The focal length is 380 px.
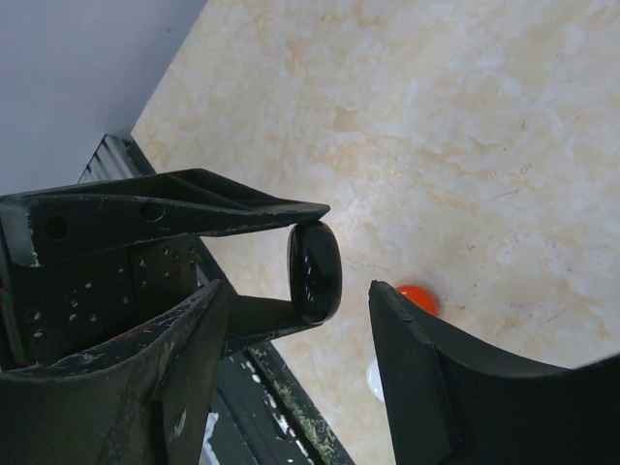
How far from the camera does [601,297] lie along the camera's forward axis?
11.26 inches

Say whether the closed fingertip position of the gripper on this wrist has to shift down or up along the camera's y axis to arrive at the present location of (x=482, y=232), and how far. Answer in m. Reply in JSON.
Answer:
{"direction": "up", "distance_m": 0.023}

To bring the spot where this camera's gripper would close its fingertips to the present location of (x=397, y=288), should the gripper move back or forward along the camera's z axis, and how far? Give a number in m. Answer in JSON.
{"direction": "forward", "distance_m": 0.208}

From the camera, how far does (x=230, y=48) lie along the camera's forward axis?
20.70 inches

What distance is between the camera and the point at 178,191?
17.8cm

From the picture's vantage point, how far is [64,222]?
0.12 m

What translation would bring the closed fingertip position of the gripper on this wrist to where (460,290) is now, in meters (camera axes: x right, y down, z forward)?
(0.139, 0.029, 0.190)

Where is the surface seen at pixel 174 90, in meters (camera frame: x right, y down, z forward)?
(-0.209, -0.224, 0.583)

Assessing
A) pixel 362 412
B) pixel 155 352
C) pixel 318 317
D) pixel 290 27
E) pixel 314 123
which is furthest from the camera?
pixel 290 27

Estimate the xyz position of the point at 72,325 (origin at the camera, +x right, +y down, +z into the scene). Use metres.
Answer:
(-0.090, 0.034, 0.142)

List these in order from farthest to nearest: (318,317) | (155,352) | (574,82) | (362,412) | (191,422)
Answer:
1. (362,412)
2. (574,82)
3. (318,317)
4. (191,422)
5. (155,352)

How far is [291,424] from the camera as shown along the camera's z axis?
1.380 ft

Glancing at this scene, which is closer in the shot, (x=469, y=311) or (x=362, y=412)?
(x=469, y=311)

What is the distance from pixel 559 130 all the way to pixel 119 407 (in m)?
0.36

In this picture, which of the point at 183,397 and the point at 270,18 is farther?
the point at 270,18

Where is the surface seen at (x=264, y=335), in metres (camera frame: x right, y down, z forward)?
(-0.021, 0.047, 0.179)

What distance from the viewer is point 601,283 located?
0.941 feet

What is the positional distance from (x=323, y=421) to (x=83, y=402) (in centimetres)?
39.8

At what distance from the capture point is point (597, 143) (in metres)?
0.30

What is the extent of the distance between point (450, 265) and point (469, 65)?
0.619 ft

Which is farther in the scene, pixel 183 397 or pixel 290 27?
pixel 290 27

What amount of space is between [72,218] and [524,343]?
1.080 ft

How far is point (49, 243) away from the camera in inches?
4.77

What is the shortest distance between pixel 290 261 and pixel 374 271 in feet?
0.72

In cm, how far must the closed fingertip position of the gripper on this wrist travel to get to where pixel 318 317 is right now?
3.4

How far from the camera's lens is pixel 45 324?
0.13 metres

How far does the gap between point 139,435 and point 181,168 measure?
529 mm
